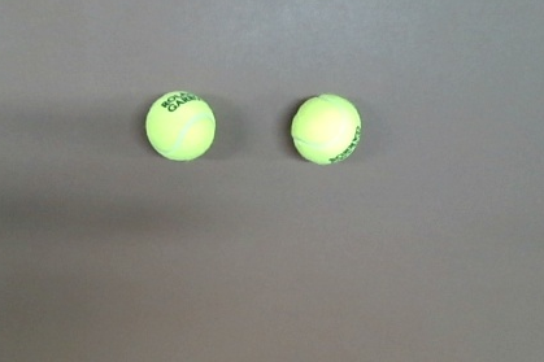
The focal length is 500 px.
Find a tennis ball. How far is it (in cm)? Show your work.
Pixel: (181, 118)
Opposite edges: (180, 91), (180, 160)
Size in pixels = 160 - 91 = 69 px
Actual size: about 6.5 cm
Distance = focal length * actual size / size in pixels = 500 * 6.5 / 69 = 47.1 cm
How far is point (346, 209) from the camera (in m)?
0.552
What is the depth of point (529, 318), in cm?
59.0
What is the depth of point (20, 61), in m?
0.507
